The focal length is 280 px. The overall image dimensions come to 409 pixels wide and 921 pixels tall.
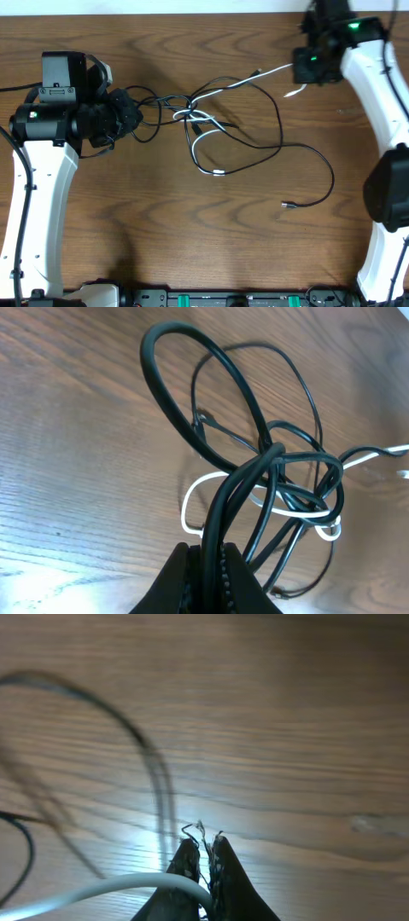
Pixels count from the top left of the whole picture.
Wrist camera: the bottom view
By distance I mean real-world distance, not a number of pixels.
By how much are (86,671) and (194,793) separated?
0.136 metres

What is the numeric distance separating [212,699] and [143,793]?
0.099 metres

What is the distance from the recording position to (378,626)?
0.198 m

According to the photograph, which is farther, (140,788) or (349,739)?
(140,788)

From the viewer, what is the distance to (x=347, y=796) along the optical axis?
0.218 meters

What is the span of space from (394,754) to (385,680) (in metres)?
0.056

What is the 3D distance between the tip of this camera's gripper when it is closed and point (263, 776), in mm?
140

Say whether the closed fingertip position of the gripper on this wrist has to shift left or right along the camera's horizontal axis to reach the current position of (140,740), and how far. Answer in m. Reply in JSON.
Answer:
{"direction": "left", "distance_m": 0.053}

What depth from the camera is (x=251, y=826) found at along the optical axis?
0.758 ft

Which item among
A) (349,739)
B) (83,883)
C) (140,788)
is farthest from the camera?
(83,883)

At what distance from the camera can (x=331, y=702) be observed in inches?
8.24

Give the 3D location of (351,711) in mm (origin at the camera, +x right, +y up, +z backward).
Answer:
(111, 42, -209)

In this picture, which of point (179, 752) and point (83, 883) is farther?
point (83, 883)

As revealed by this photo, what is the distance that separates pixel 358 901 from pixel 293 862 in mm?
62

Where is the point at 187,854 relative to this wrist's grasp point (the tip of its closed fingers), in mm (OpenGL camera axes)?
(-4, 9, 14)

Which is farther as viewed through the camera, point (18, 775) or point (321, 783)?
point (18, 775)

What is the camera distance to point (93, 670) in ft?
0.747

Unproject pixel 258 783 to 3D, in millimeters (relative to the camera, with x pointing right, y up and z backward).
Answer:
(44, -13, -225)

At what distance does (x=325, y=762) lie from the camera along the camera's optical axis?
0.710ft

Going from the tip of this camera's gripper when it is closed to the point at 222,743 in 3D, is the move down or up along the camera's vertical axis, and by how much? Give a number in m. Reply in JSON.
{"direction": "up", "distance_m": 0.053}

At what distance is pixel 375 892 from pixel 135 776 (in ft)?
0.726

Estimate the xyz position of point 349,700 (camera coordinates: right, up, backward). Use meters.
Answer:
(0.109, 0.050, -0.208)

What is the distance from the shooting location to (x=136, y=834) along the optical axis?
0.244 m

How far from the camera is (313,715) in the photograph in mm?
212

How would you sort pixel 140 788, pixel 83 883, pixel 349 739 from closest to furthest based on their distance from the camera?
pixel 349 739 < pixel 140 788 < pixel 83 883

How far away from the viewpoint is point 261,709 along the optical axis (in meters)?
0.216

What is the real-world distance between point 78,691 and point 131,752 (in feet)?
0.224
